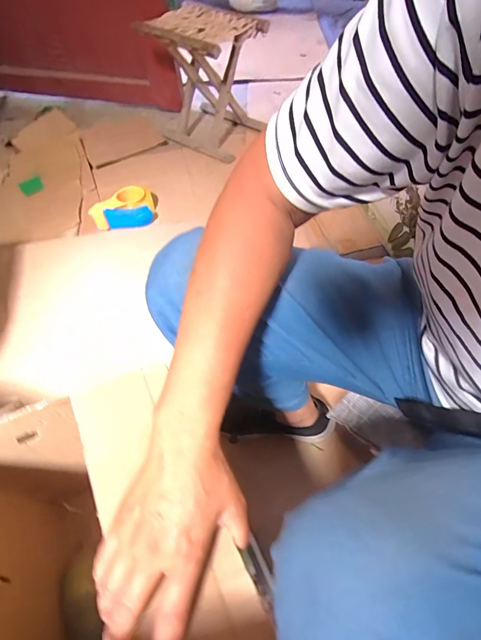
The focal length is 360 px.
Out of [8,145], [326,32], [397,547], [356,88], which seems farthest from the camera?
[326,32]

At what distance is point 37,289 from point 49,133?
67.1cm

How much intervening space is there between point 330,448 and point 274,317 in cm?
44.9

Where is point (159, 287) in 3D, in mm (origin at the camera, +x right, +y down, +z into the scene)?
(-73, -30, 351)

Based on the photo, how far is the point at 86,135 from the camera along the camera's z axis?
133.1 centimetres

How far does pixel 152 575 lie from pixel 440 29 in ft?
1.201

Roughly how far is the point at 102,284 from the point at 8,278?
224mm

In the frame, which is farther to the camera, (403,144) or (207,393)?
(207,393)

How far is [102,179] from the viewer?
3.925 feet

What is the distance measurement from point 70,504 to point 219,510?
1.160 feet

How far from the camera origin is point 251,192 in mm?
307

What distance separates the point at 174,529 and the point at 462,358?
25.9 cm

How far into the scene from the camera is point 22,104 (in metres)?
1.453

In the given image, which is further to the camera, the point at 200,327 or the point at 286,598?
the point at 200,327

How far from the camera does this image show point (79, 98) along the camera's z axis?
4.694 feet

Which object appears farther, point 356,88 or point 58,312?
point 58,312

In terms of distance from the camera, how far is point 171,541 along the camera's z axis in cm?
25.9

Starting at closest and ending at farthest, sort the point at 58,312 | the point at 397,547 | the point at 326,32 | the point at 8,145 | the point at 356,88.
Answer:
the point at 397,547 → the point at 356,88 → the point at 58,312 → the point at 8,145 → the point at 326,32

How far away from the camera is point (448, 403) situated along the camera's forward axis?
13.84 inches

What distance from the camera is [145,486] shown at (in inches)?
10.89

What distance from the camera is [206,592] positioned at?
0.284 meters

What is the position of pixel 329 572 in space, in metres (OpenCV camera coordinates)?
(0.047, 0.130, 0.183)

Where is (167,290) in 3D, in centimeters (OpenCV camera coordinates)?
(-6.5, -2.7, 34.8)
